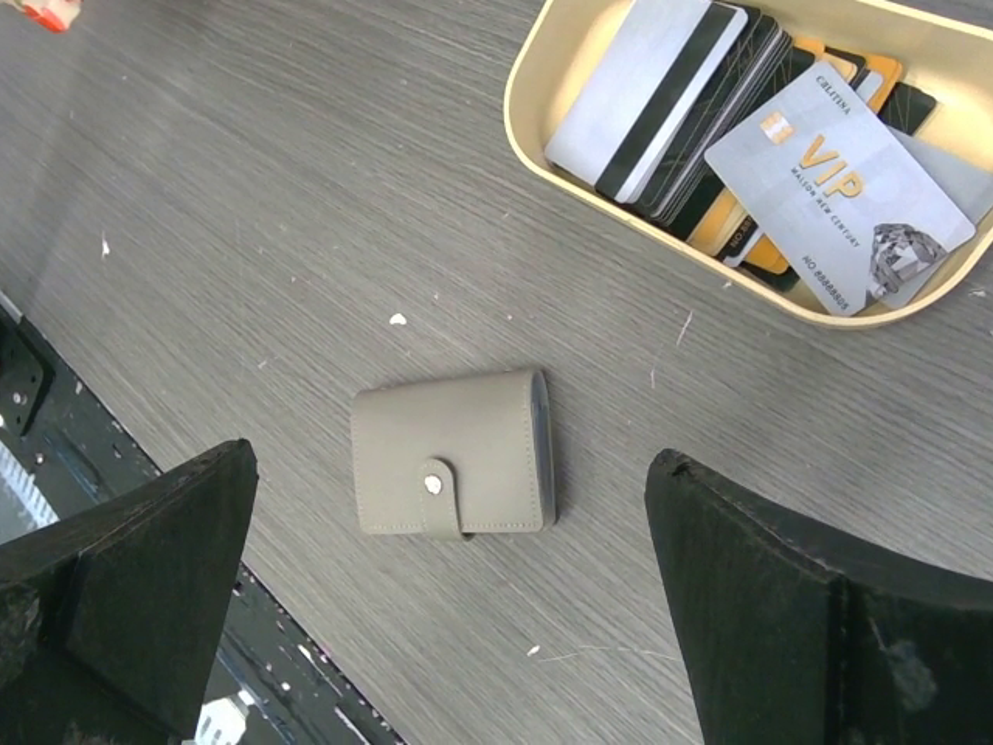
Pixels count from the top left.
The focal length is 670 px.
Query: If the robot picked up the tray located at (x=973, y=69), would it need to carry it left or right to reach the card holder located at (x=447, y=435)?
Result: left
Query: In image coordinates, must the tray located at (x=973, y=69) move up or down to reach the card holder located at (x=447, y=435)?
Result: down
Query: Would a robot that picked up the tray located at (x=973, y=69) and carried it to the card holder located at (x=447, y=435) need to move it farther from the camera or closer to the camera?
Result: farther
